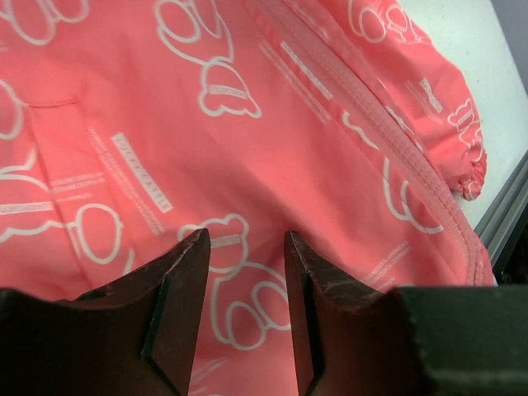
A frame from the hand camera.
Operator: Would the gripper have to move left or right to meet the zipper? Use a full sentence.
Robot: In the photo, the zipper is found to the right of the gripper.
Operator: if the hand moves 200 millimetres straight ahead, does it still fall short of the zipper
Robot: no
